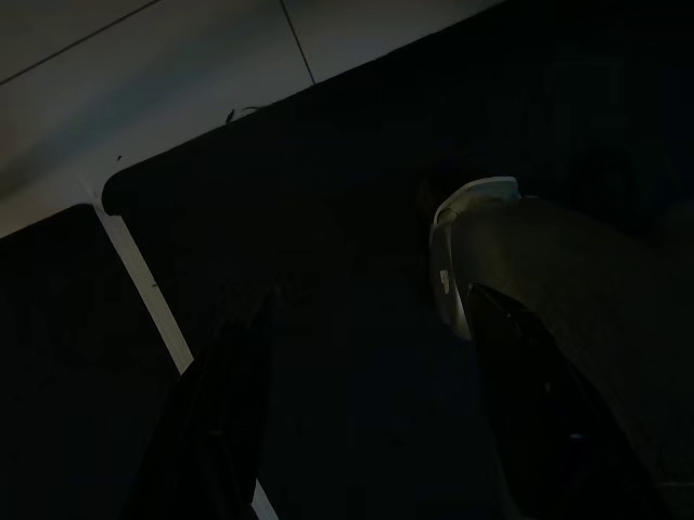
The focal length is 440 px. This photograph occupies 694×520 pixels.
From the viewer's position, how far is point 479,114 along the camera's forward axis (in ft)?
1.678

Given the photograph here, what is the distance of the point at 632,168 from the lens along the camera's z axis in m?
0.514

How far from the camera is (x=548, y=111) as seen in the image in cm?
50.6

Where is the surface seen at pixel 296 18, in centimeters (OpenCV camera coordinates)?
(-6.0, -28.6, 50.8)

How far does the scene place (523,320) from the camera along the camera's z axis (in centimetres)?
8.5

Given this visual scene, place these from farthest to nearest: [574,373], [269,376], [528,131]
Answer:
[528,131], [269,376], [574,373]

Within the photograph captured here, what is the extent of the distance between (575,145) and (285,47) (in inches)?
14.28

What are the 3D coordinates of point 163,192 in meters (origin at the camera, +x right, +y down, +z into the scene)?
(-0.230, -0.086, 0.540)

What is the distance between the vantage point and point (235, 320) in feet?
0.290

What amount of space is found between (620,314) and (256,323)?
0.094m

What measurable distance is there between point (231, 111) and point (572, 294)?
0.487m

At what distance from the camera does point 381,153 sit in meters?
0.526

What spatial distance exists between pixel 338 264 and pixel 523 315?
1.531 ft

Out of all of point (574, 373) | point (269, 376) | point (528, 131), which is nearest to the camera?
point (574, 373)

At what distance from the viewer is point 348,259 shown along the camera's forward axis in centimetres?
55.0

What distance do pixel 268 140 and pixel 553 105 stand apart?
340mm

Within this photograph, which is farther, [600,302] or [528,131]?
[528,131]

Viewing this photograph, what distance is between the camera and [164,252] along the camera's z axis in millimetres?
554

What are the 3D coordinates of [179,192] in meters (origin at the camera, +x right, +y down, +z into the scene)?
(-0.209, -0.086, 0.540)

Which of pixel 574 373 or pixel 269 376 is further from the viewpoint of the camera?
pixel 269 376

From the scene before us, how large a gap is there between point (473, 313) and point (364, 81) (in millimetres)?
466

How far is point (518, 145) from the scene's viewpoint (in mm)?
515
